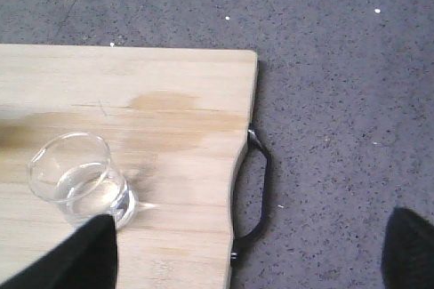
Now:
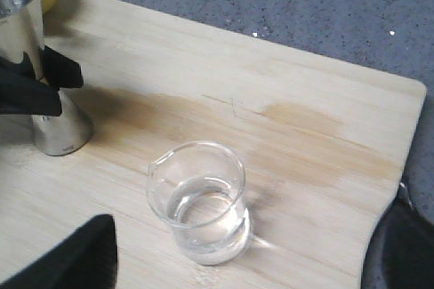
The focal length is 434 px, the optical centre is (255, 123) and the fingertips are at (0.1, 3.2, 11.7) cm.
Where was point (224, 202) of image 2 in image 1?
[107, 184]
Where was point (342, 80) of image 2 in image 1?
[190, 64]
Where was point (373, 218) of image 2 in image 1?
[232, 160]
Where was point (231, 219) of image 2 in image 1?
[114, 192]
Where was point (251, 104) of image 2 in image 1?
[117, 101]
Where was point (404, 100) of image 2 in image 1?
[241, 67]
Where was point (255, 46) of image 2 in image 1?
[111, 54]
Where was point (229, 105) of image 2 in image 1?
[98, 107]
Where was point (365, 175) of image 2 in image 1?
[220, 131]
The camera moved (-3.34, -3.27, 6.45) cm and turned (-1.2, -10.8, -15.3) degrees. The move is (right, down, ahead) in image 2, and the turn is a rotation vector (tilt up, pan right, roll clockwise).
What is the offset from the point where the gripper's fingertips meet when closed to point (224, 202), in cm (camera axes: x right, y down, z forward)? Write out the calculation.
Match in image 1: (107, 184)
Lens distortion: small
Corrected for the turn = (107, 184) rotated by (1.2, 10.8, 15.3) degrees = (184, 144)
Disparity in y = 144 - 202 = -58 px
Pixels from centre = 144 - 123 = 21 px
Depth = (focal length × move down - pixels from centre × move ahead) / disparity = (434 × (-3.27) - 21 × 6.45) / (-58) = (-1419.18 - 135.45) / (-58) = -1554.63 / (-58) = 26.8 cm
Right of the camera = (x - centre x) × depth / focal length = (224 - 255) × 26.8 / 434 = -1.9 cm
Down from the camera = (y - centre y) × depth / focal length = (202 - 123) × 26.8 / 434 = 4.9 cm
Offset = (right, down, depth) - fingertips = (-1.9, 4.9, 26.8) - (0.1, 3.2, 11.7) = (-2.0, 1.7, 15.1) cm
Between the fingers? no
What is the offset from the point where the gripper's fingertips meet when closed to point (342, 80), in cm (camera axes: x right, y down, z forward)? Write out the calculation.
Match in image 1: (190, 64)
Lens distortion: small
Corrected for the turn = (190, 64) rotated by (1.2, 10.8, 15.3) degrees = (290, 51)
Disparity in x = 290 - 342 = -52 px
Pixels from centre = 290 - 255 = 35 px
Depth = (focal length × move right - pixels from centre × move ahead) / disparity = (434 × (-3.34) - 35 × 6.45) / (-52) = (-1449.56 - 225.75) / (-52) = -1675.31 / (-52) = 32.2 cm
Right of the camera = (x - centre x) × depth / focal length = (342 - 255) × 32.2 / 434 = 6.5 cm
Down from the camera = (y - centre y) × depth / focal length = (80 - 123) × 32.2 / 434 = -3.2 cm
Offset = (right, down, depth) - fingertips = (6.5, -3.2, 32.2) - (0.1, 3.2, 11.7) = (6.4, -6.4, 20.5) cm
Between the fingers? no
